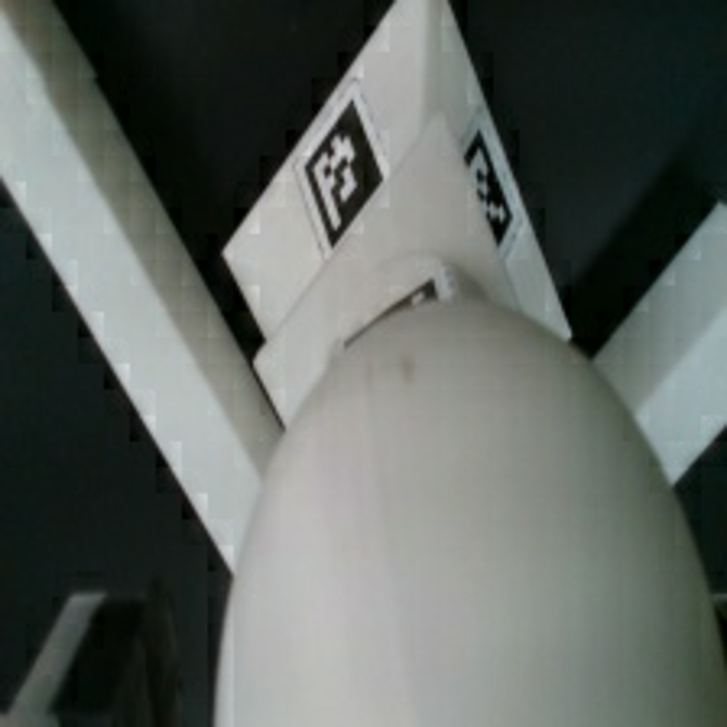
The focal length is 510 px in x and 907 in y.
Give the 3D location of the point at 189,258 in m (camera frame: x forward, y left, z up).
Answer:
(0.176, 0.061, 0.019)

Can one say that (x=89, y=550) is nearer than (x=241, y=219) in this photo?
No

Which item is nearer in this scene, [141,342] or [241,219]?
[141,342]

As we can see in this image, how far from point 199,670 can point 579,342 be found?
166 mm

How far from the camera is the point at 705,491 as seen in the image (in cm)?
20.1

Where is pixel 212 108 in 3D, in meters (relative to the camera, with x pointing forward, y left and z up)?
(0.170, 0.052, 0.046)

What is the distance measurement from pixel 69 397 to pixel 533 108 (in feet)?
0.57

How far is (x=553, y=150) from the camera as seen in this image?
0.17m

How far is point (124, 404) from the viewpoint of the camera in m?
0.19

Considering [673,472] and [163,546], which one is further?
[163,546]

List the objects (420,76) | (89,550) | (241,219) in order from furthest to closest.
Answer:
(89,550)
(241,219)
(420,76)

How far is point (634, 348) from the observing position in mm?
172

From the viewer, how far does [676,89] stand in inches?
6.77

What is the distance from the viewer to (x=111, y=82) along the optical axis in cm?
16.7

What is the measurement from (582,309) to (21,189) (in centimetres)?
18.0

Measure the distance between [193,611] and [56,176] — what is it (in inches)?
4.20

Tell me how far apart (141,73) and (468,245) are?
0.11 meters

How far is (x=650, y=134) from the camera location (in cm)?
17.5

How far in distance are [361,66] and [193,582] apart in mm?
129

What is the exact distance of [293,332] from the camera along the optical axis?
5.02 inches

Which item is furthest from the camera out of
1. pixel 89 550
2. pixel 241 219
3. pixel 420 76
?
pixel 89 550

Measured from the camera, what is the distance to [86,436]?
189 mm

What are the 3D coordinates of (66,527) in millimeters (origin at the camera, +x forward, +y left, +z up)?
(196, 115, -36)
